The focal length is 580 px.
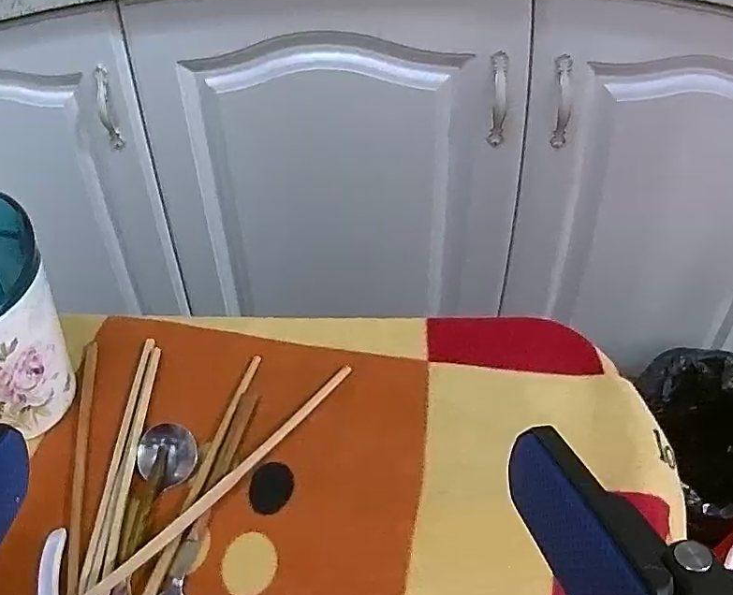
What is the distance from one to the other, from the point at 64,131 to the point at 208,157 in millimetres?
197

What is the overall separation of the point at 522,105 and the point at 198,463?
48.2 cm

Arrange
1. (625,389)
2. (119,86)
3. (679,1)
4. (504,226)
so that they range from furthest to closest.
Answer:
(504,226) > (119,86) > (679,1) > (625,389)

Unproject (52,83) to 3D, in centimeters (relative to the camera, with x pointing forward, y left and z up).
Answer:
(59.2, 37.4, 26.2)

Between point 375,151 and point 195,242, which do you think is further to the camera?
point 195,242

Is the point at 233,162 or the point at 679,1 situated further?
the point at 233,162

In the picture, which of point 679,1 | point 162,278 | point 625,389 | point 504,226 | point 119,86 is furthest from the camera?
point 162,278

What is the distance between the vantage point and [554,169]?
2.082ft

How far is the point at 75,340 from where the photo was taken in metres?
0.424

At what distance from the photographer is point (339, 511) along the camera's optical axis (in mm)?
320

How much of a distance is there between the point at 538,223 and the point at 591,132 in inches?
5.24

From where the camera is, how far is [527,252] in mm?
713

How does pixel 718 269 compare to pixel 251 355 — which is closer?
pixel 251 355

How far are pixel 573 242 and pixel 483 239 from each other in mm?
118

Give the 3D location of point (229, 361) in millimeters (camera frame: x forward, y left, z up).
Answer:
(410, 98, -47)

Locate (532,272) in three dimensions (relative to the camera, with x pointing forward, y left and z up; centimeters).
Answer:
(73.4, -21.8, 3.0)

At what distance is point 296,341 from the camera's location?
0.427 metres

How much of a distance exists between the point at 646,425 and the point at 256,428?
26.3cm

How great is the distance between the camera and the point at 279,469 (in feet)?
1.121

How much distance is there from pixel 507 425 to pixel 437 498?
71 millimetres

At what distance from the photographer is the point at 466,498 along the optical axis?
0.326m

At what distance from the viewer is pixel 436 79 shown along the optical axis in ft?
1.892

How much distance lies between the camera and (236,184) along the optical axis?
680 mm
